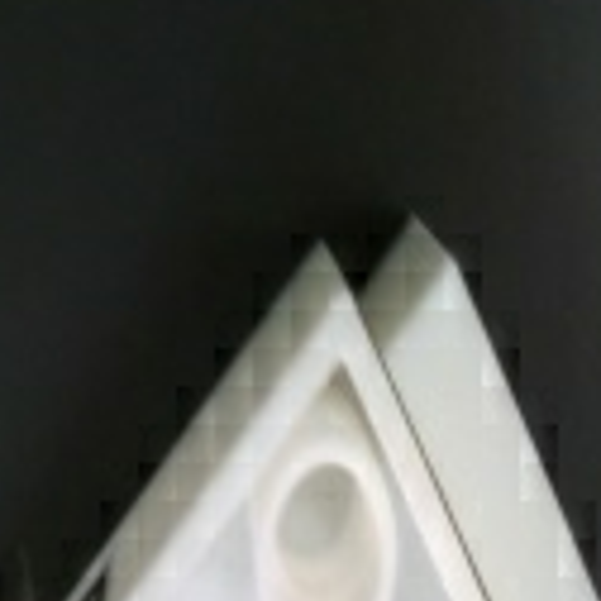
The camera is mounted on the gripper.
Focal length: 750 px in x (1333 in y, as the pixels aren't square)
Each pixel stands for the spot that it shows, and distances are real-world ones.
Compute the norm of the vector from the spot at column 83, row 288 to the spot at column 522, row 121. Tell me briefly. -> roughly 11.6 cm
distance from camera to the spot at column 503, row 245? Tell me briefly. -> 20.2 cm from the camera.
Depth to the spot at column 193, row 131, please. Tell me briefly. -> 18.7 cm or so.
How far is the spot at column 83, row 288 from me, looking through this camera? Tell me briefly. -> Roughly 18.8 cm from the viewpoint.
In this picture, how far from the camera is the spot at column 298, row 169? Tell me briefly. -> About 19.2 cm.
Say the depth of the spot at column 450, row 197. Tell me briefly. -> Looks like 19.9 cm.
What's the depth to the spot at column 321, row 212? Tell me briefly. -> About 19.4 cm.
